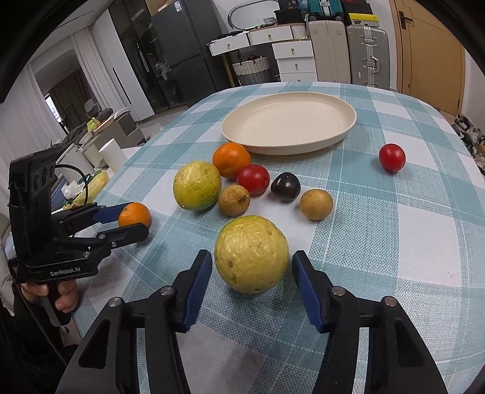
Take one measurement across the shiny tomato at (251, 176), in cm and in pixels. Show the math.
True span ≈ 3.2 cm
Opposite edges: (243, 168), (266, 189)
Span in pixels = √((266 − 243)² + (189 − 168)²) = 31 px
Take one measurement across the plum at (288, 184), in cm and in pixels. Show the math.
True span ≈ 2.6 cm
Opposite edges: (277, 197), (296, 176)
Span in pixels = √((296 − 277)² + (197 − 176)²) = 28 px
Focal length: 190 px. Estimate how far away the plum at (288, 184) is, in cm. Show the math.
Distance from the camera = focal length × true span / span in pixels = 190 × 2.6 / 28 = 17.6 cm
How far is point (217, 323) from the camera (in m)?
0.120
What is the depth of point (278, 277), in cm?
10.7
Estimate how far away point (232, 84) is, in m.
1.911
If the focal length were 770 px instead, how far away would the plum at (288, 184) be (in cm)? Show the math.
Distance from the camera = focal length × true span / span in pixels = 770 × 2.6 / 28 = 71.5 cm
